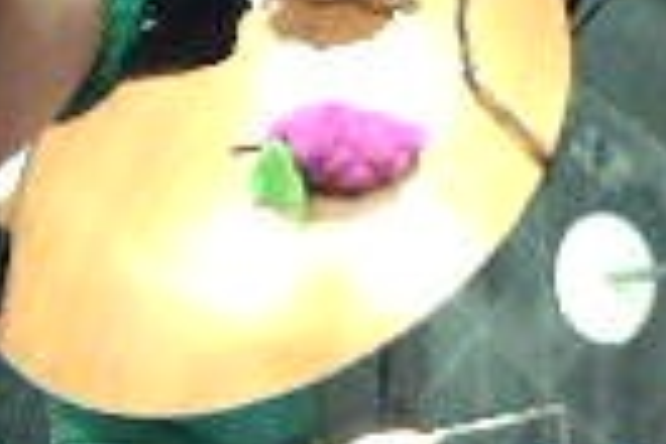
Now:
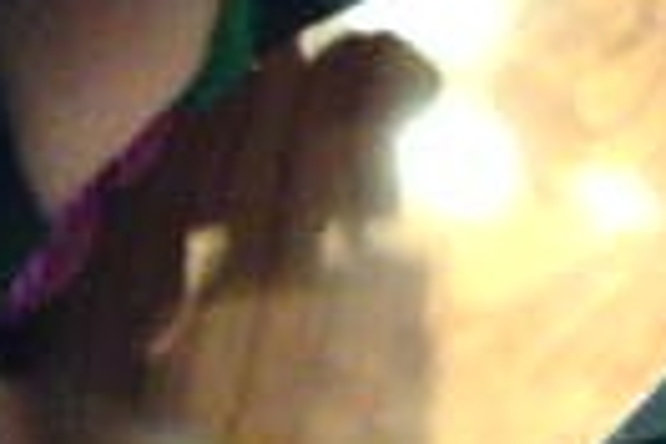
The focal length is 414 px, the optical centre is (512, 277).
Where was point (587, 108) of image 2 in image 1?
[469, 153]
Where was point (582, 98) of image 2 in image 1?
[467, 151]
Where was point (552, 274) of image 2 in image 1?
[470, 193]
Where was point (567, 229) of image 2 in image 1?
[471, 182]
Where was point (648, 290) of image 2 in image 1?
[500, 196]
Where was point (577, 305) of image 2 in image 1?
[479, 200]
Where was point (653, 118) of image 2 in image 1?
[488, 152]
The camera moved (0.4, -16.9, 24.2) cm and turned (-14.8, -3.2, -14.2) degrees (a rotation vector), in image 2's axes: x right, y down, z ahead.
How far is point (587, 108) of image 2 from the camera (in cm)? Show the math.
Match in image 1: (469, 153)
Lens distortion: too large to triangulate
Depth ≈ 8.4 cm
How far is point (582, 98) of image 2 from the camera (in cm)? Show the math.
Match in image 1: (467, 151)
Lens distortion: too large to triangulate
Depth ≈ 8.2 cm
